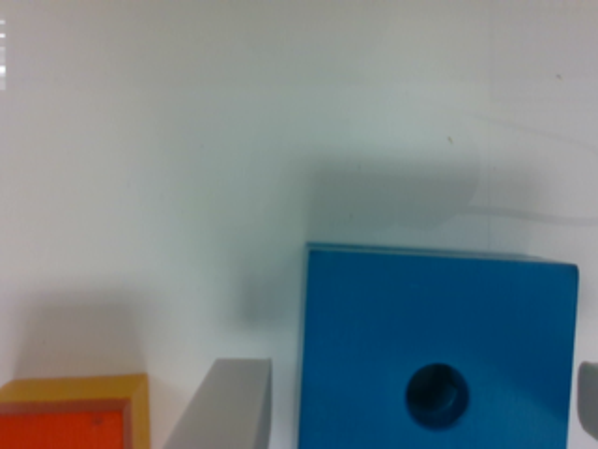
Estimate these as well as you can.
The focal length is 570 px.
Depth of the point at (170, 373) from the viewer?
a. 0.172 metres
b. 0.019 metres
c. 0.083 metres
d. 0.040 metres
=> a
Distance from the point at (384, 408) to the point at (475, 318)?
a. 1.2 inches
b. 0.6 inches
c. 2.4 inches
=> a
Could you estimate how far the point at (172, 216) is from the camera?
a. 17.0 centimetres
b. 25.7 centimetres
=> a
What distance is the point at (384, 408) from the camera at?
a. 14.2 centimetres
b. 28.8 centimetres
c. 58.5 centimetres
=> a
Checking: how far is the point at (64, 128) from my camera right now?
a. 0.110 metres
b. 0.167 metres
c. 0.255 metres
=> b
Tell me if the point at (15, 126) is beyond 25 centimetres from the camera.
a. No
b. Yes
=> a
